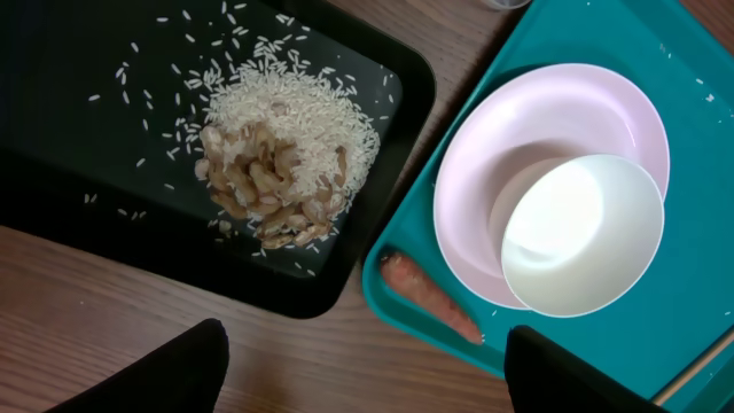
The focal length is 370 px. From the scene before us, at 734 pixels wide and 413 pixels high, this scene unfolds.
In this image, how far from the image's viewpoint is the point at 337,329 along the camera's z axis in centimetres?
30.4

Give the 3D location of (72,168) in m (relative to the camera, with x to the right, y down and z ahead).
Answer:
(-0.190, -0.026, 0.238)

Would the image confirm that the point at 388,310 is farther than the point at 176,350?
Yes

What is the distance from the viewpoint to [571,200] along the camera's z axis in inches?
11.39

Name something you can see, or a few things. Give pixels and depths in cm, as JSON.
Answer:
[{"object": "black tray", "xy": [69, 172], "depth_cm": 23.9}, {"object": "pale plate", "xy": [493, 150], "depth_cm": 27.0}, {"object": "white bowl", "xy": [584, 234], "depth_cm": 29.6}]

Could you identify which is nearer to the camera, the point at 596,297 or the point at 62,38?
the point at 62,38

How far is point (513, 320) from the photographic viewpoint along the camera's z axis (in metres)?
0.326

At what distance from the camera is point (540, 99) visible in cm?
26.0

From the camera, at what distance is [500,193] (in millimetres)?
278

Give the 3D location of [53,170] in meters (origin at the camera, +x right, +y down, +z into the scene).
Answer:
(-0.202, -0.024, 0.237)

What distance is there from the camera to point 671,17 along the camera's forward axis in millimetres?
256

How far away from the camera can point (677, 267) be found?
33.4 centimetres

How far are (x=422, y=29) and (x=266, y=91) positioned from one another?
0.362ft

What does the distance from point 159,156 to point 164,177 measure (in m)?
0.014

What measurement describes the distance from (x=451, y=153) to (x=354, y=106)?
73mm

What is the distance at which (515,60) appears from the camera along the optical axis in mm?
258

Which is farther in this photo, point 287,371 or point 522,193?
point 287,371

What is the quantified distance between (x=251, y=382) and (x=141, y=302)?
109 millimetres
